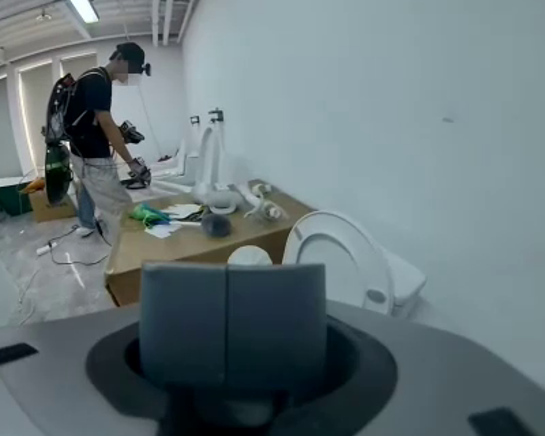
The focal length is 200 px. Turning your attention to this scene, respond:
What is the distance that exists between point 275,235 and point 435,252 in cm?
48.9

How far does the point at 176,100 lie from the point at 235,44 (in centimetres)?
238.7

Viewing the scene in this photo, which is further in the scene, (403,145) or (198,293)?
(403,145)

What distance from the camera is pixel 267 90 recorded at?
94.5 cm

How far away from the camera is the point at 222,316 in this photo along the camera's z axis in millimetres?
65

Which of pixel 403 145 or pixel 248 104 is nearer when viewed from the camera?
pixel 403 145

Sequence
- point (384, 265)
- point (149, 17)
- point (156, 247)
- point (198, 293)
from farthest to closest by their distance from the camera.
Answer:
point (149, 17), point (156, 247), point (384, 265), point (198, 293)

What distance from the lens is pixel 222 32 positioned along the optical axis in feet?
3.938

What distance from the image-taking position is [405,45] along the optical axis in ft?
1.223

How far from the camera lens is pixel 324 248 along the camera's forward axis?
52.1 cm

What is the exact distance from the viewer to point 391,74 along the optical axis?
437 millimetres

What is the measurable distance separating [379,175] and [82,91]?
1.496 meters

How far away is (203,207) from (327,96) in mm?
663

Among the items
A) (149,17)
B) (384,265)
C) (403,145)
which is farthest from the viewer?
(149,17)

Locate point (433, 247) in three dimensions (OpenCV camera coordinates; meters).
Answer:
(0.416, 0.084, 0.477)

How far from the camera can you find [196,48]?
1.856m

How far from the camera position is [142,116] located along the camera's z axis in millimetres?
2741

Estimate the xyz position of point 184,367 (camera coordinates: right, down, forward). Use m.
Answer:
(-0.028, 0.051, 0.059)

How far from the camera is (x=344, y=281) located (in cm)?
47.6

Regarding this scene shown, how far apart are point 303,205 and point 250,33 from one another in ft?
3.393

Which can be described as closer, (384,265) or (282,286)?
(282,286)

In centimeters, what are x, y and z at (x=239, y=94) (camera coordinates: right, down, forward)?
(-21.3, -83.7, 124.0)

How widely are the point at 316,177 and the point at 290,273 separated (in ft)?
2.560
